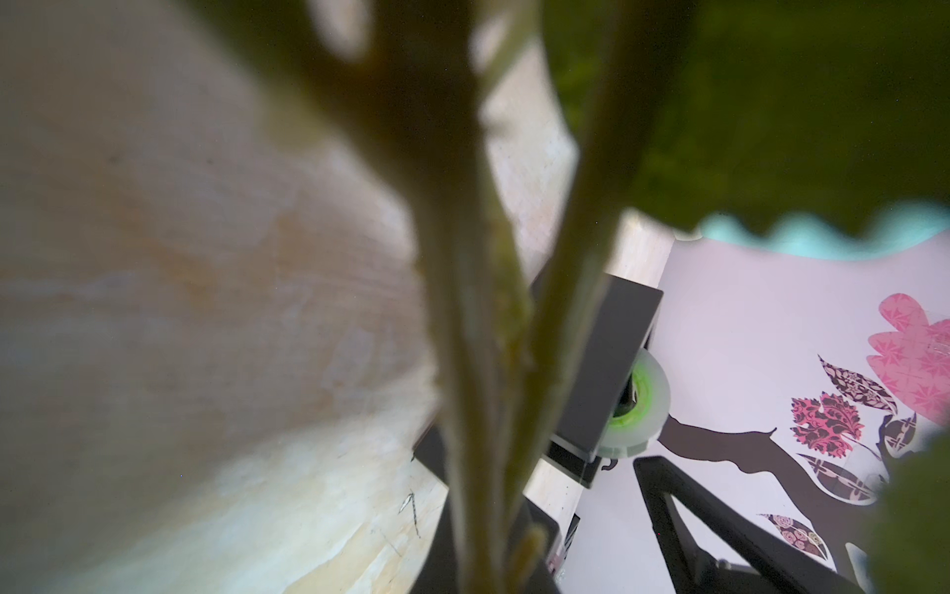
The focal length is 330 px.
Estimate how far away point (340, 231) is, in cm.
7.7
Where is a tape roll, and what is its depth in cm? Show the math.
Location: (635, 427)
Edges: (621, 457), (660, 366)
Apparent size = √((660 - 621)² + (457 - 366)²) = 99 px
Real size ≈ 4.1 cm
Distance = focal length × real size / apparent size = 330 × 4.1 / 99 = 13.7 cm
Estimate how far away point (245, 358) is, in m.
0.068
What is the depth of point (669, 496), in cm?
14.0
